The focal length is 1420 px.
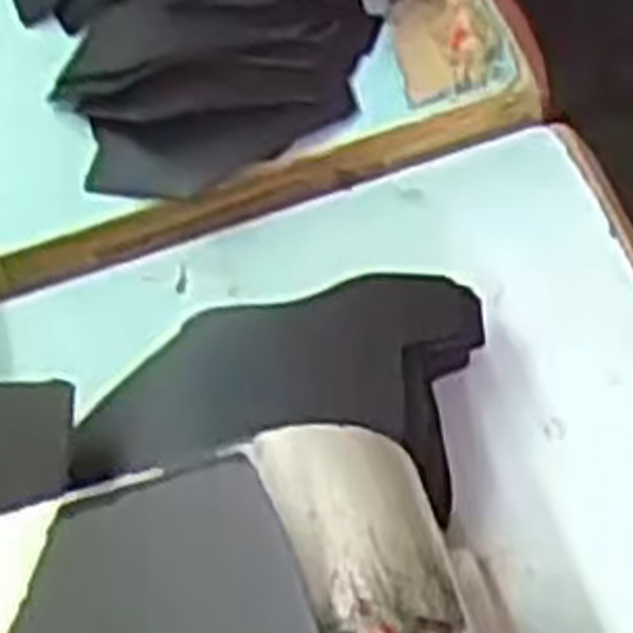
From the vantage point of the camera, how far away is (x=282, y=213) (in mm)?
665

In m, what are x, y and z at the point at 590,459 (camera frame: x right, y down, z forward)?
(0.112, 0.058, 0.570)

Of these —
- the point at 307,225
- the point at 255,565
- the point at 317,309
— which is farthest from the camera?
the point at 307,225

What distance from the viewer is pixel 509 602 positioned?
530 millimetres

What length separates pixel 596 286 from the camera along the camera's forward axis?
610 mm

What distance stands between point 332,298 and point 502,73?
181 millimetres

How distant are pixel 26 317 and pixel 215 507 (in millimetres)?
306

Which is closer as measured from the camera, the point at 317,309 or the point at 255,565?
the point at 255,565

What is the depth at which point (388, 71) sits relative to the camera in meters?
0.69

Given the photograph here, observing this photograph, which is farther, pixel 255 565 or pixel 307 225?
pixel 307 225

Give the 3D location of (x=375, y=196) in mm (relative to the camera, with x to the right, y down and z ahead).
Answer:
(28, -55, 659)

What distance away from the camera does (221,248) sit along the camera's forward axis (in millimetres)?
656

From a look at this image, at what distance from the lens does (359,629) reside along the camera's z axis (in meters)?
0.38

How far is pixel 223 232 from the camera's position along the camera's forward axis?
0.67m

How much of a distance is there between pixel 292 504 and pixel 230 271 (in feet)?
0.84

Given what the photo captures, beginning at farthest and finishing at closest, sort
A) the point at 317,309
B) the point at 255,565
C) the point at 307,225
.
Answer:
the point at 307,225 > the point at 317,309 > the point at 255,565

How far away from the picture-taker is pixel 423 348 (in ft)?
1.83

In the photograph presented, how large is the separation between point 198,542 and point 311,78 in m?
0.35

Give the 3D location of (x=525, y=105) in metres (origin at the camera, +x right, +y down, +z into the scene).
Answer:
(0.100, -0.101, 0.681)

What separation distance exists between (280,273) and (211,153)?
86mm

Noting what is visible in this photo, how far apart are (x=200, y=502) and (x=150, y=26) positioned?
384 millimetres

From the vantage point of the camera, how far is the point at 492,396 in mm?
587
